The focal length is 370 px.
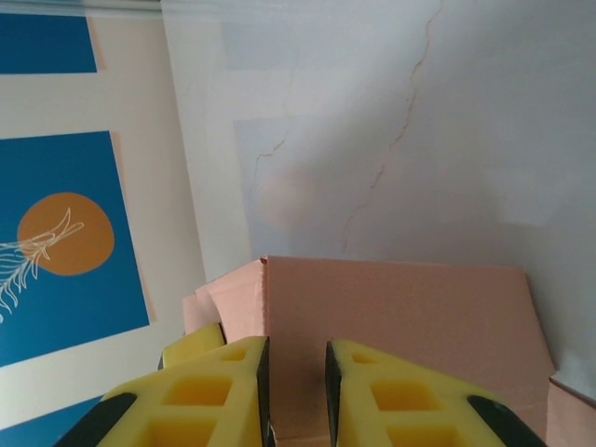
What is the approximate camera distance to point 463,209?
154mm

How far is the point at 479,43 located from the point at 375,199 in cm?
9.3

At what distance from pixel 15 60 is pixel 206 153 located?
39.4 centimetres

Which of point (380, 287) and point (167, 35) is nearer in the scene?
point (380, 287)

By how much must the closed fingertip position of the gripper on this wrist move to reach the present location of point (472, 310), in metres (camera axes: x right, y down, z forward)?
(0.057, -0.005, 0.027)

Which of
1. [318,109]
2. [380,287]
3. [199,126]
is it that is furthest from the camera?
[199,126]

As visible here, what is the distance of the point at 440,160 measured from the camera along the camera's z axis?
0.160 metres

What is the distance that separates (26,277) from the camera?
2.206 ft

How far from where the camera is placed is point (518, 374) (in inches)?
4.83

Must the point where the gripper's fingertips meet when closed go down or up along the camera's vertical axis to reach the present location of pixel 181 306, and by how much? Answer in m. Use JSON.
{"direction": "down", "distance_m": 0.150}

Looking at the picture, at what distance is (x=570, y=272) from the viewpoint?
4.73 inches

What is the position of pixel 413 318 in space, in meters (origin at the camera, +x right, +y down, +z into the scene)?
(0.036, 0.029, 0.111)

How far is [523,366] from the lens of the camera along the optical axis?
12.4 cm

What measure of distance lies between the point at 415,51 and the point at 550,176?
80 mm

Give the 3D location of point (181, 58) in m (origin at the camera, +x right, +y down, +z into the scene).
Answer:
(-0.189, -0.272, 0.598)

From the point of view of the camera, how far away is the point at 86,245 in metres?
0.709

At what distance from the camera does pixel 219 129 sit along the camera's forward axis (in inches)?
18.50

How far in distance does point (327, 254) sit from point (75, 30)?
2.241 ft

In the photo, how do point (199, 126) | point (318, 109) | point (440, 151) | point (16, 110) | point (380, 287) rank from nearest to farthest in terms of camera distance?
point (380, 287)
point (440, 151)
point (318, 109)
point (199, 126)
point (16, 110)

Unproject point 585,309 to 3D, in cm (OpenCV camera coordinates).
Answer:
(9.4, 2.8, 11.8)

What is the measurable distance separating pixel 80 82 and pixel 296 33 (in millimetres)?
595

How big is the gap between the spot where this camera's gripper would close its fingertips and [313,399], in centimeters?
1.1

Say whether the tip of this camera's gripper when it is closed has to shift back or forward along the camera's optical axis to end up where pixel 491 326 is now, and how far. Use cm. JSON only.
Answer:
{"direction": "forward", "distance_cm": 2.8}

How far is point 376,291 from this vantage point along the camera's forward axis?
108 mm

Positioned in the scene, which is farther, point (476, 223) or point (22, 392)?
point (22, 392)

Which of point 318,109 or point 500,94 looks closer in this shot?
point 500,94

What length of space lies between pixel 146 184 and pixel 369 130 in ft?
2.108
